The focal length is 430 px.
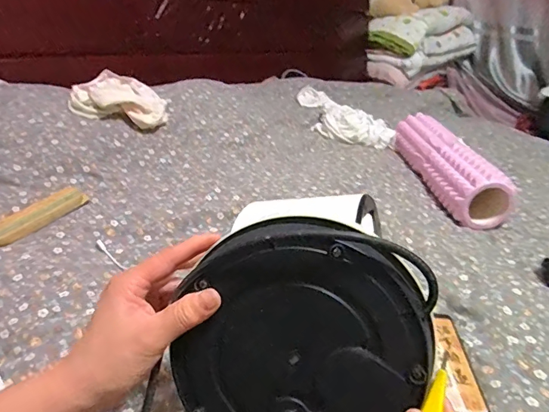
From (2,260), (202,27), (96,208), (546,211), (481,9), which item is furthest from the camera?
(481,9)

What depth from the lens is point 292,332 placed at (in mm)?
319

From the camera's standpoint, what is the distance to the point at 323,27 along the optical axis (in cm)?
191.8

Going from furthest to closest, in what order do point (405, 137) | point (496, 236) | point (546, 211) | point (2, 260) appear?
point (405, 137), point (546, 211), point (496, 236), point (2, 260)

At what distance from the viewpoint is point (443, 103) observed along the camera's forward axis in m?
1.69

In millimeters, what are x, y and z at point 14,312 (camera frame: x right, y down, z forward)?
(-320, 131, 527)

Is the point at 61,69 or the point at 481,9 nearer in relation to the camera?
the point at 61,69

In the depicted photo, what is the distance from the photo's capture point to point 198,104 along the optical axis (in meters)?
1.12

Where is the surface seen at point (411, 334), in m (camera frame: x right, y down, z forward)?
(0.096, 0.091, 0.302)

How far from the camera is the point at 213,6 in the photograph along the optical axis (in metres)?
1.48

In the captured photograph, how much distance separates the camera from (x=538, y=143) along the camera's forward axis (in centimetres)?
148.9

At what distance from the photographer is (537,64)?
7.355ft

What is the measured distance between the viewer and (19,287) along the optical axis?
1.854ft

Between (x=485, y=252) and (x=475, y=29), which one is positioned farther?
(x=475, y=29)

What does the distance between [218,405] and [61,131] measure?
756 millimetres

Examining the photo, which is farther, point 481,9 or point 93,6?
point 481,9

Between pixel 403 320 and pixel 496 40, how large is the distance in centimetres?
249.6

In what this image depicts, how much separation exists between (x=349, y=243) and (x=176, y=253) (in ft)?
0.43

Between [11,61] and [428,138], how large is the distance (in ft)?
3.70

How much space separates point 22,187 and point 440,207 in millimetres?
855

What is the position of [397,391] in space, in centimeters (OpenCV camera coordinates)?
(8.8, 13.2, 30.6)

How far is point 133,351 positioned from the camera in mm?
297

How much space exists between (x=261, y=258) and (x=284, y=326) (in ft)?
0.18
